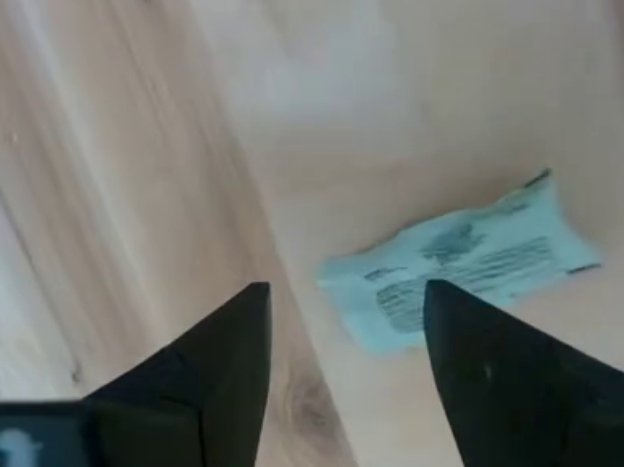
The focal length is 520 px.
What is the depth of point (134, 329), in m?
0.163
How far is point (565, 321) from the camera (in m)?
0.132
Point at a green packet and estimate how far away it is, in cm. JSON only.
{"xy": [503, 248], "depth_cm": 12.6}
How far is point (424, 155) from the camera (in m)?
0.128
